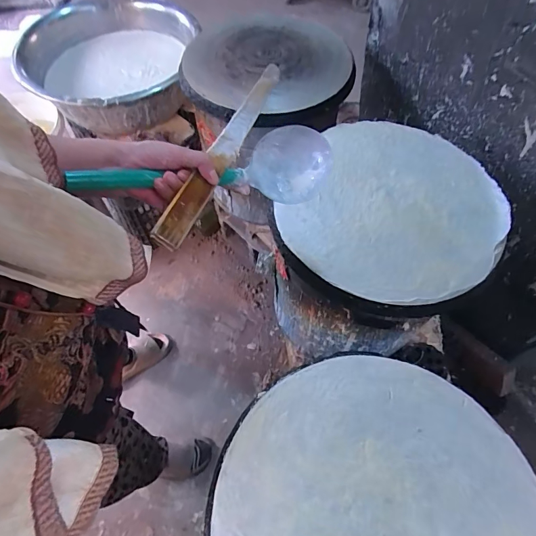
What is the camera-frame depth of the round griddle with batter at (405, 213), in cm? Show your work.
Opposite edges: (273, 213), (511, 213)
Physical size parallel to the image plane ≈ 39.1 cm
Size in pixels = 511 − 273 = 238 px
Focal length ≈ 380 px
Distance = focal length × physical size ÷ size in pixels = 380 × 39.1 ÷ 238 = 62.4 cm
